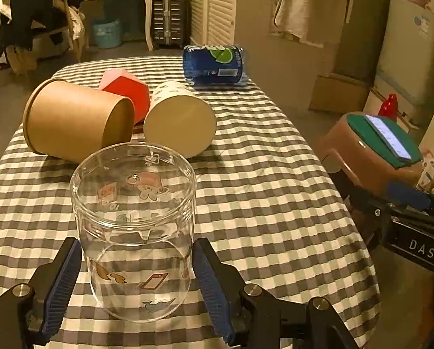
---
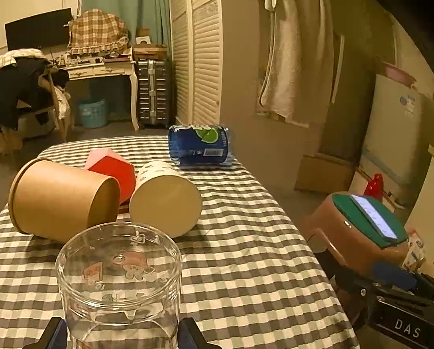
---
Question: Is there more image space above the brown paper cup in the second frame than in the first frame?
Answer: yes

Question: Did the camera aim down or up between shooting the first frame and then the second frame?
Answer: up

